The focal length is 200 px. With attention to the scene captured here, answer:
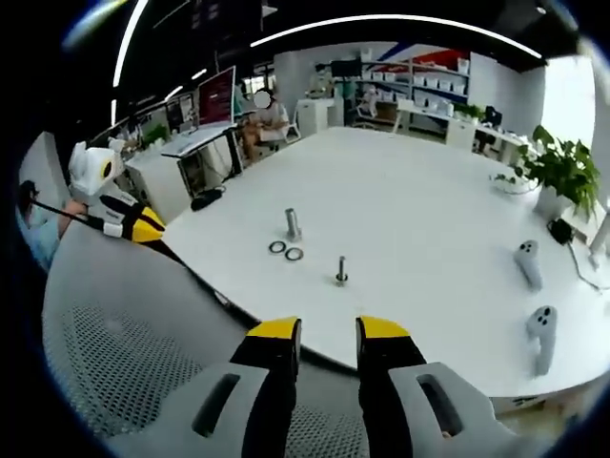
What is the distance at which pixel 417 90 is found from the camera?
389.0cm

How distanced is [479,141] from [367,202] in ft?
12.952

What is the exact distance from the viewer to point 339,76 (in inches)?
134.50

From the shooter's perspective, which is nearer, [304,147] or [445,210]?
[445,210]

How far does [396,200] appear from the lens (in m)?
0.496

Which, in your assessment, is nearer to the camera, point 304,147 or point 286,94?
point 304,147

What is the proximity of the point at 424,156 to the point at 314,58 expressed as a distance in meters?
5.840

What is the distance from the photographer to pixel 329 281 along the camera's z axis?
32.6 cm

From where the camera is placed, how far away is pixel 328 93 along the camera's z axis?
13.532 feet

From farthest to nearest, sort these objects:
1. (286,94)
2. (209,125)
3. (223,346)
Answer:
(286,94)
(209,125)
(223,346)

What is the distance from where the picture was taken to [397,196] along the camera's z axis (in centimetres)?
51.4

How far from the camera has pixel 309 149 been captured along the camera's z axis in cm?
86.5

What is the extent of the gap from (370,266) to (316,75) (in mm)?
5801

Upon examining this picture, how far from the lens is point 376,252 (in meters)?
0.366

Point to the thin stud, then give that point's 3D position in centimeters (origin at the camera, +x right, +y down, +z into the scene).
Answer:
(340, 270), at (3.1, 5.9, 29.7)

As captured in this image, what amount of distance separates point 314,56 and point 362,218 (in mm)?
6269

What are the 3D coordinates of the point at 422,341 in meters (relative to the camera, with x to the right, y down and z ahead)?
(0.144, 0.155, 0.227)

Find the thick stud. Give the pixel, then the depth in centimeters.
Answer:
[293, 224], 38.7 centimeters

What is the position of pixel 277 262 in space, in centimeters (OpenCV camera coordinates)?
(-7.7, 6.0, 36.5)
